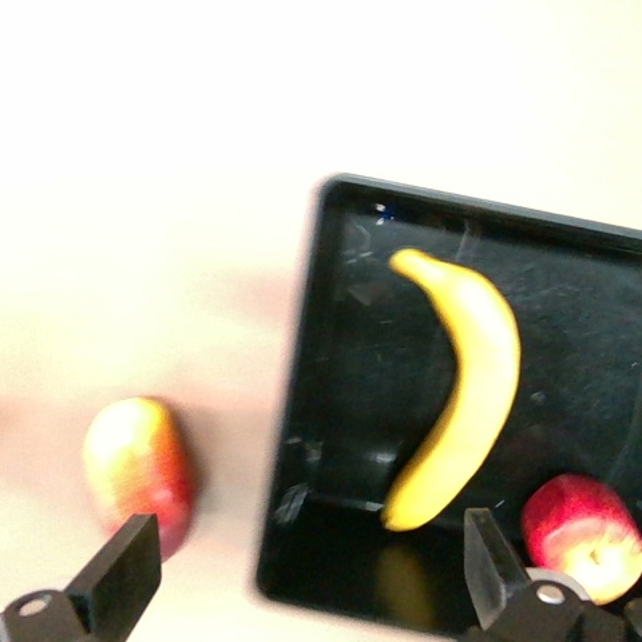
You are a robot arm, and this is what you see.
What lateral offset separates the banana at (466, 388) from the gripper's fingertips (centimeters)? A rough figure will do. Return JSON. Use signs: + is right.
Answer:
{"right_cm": 8}
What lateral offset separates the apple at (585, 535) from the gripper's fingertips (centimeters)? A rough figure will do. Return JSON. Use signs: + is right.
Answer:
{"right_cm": 16}
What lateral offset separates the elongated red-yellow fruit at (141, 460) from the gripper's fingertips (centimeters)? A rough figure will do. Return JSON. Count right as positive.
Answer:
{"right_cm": -13}
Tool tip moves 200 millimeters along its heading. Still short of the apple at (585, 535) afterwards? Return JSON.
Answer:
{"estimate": false}
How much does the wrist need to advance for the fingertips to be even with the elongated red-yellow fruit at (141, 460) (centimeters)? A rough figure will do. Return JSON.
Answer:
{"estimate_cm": 19}
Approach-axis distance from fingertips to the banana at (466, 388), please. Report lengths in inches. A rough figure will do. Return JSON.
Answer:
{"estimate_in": 7}
